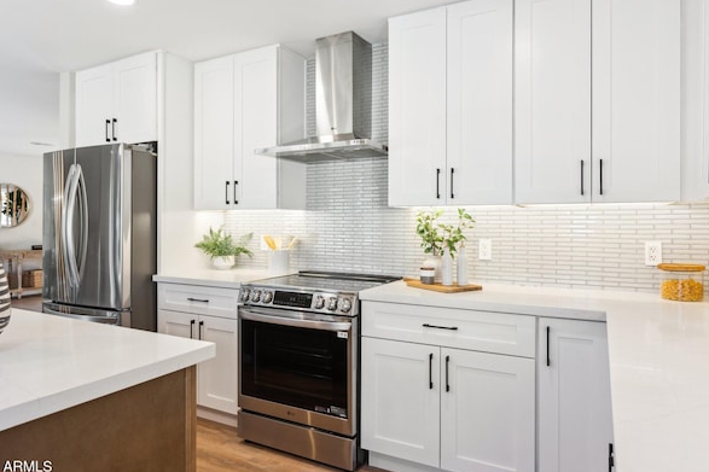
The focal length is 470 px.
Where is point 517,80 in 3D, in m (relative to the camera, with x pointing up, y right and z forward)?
(0.80, 0.84, 2.45)

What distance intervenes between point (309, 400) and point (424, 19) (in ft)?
7.26

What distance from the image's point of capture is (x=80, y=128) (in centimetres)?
371

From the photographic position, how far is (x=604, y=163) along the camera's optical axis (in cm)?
226

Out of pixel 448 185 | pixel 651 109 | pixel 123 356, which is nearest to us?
pixel 123 356

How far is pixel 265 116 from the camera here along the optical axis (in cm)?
326

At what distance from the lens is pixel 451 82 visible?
8.54ft

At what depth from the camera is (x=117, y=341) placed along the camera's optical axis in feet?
4.81

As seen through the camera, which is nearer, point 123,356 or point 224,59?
point 123,356

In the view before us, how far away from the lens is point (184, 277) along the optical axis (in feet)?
10.4

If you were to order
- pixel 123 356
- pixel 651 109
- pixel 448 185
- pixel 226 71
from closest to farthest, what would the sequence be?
pixel 123 356 < pixel 651 109 < pixel 448 185 < pixel 226 71

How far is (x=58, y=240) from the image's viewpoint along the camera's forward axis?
3.37 m

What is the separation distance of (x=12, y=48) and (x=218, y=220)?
1842 millimetres

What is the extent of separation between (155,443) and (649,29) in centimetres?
258

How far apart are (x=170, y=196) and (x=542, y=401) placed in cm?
270

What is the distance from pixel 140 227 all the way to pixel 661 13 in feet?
10.4

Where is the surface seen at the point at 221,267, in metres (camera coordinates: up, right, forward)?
(-0.24, -1.02, 3.63)

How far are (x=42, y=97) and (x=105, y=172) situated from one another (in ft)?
7.39

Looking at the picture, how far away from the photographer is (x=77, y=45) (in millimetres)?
3222

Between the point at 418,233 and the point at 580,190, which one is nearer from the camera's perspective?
the point at 580,190

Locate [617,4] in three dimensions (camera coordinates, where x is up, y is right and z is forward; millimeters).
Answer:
(1088, 1235, 2226)

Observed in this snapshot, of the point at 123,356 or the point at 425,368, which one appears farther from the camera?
the point at 425,368

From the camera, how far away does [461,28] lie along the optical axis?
8.42 ft
